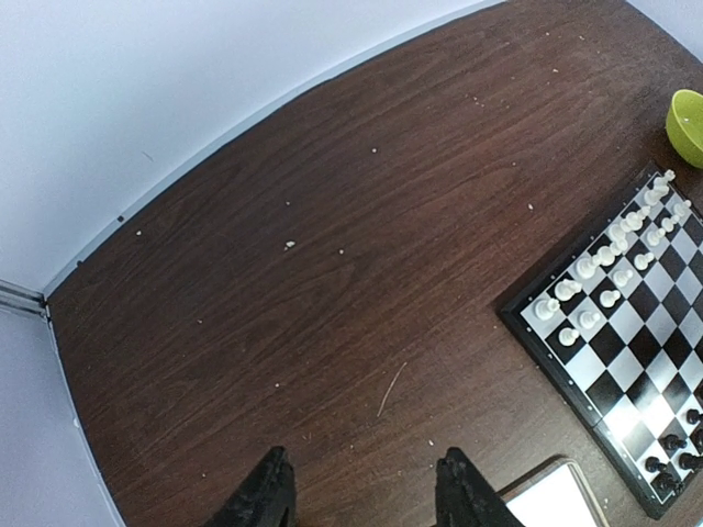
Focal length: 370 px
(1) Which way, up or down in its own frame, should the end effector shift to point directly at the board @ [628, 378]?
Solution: Down.
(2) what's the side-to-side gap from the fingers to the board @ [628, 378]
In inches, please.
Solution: Right 9.7 inches.
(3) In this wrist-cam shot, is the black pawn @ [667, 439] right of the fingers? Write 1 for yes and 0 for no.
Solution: 1
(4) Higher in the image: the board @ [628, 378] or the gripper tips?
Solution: The board @ [628, 378].
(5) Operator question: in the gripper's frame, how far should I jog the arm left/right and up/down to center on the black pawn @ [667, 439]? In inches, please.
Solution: Right 11.5 inches, down 6.4 inches.
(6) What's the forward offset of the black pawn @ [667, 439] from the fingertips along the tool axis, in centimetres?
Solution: 10.1 centimetres.
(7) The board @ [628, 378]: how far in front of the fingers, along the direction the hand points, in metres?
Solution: 0.150 metres.
